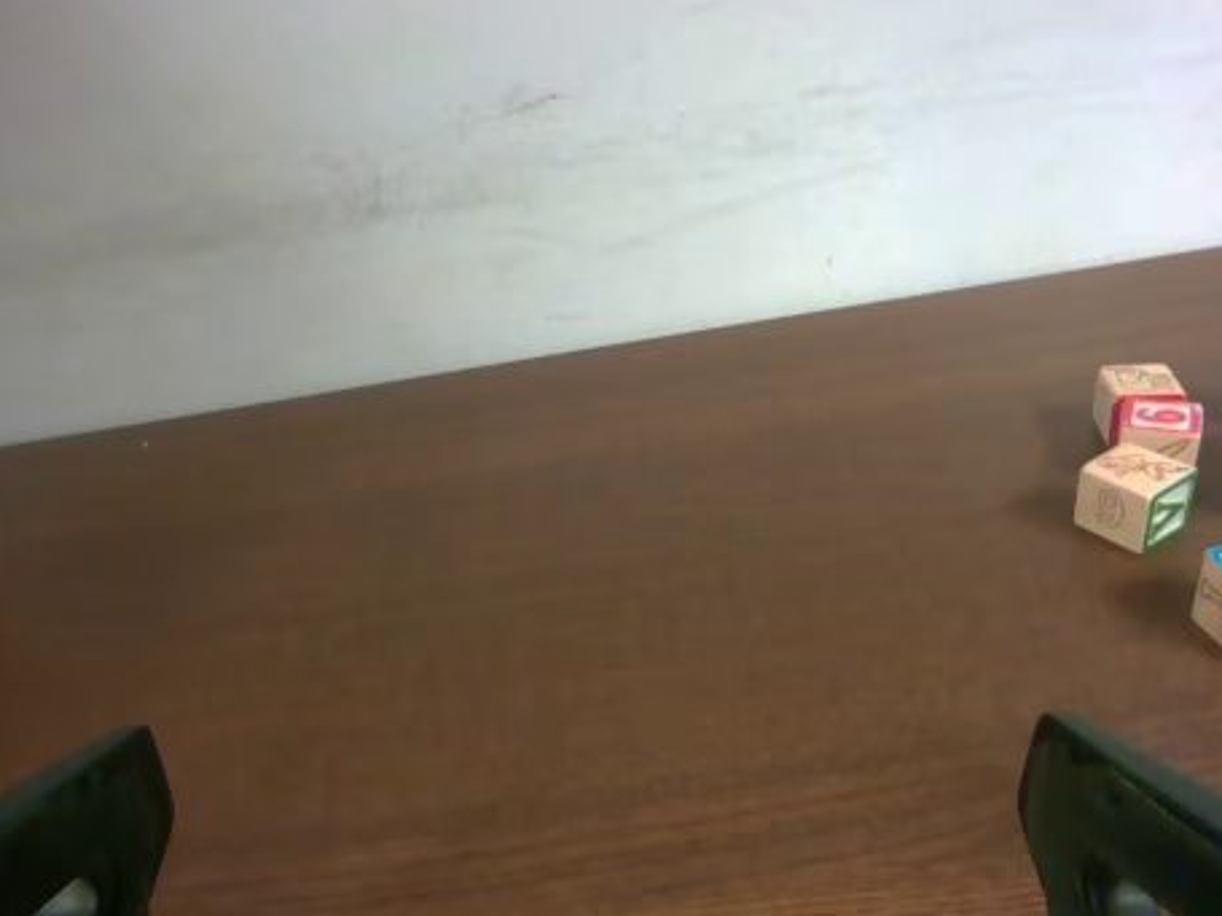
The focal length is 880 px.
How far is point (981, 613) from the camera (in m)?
0.34
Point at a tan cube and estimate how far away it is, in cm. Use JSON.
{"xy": [1140, 484], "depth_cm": 34.8}
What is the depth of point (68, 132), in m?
0.56
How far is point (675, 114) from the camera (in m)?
0.56
